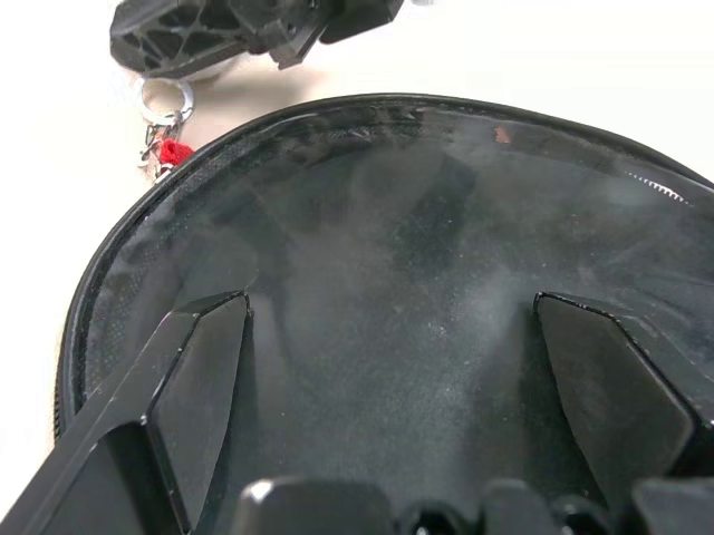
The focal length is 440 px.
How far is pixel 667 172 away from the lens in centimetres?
12.3

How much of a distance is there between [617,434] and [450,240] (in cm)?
6.2

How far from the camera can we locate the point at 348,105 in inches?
5.40

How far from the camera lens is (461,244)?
118 mm

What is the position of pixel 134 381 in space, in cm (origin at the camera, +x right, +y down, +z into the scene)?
(-3.1, 1.6, 6.2)

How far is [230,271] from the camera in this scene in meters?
0.11

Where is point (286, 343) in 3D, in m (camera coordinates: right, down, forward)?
(-0.016, 0.017, 0.102)

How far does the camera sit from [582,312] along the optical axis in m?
0.08

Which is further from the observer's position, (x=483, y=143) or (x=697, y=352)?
(x=483, y=143)

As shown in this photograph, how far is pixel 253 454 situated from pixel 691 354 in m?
0.10

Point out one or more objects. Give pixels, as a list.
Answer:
- key ring (163,117)

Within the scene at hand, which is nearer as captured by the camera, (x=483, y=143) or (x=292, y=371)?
(x=292, y=371)

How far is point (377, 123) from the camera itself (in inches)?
5.50

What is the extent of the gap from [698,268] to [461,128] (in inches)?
2.98

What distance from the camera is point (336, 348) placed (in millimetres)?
102

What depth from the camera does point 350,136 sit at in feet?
0.45

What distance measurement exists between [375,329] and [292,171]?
0.178 feet
